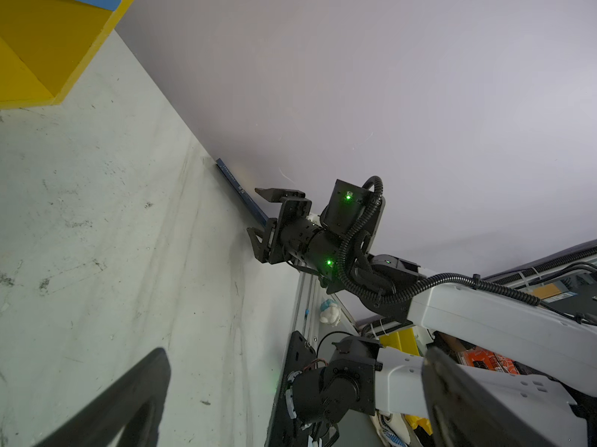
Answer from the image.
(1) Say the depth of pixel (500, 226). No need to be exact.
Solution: Pixel (500, 226) sits about 55 cm away.
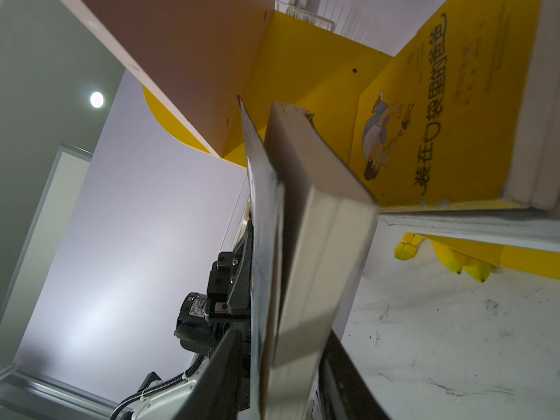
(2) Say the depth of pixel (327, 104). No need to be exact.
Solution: Pixel (327, 104) sits about 31 cm away.
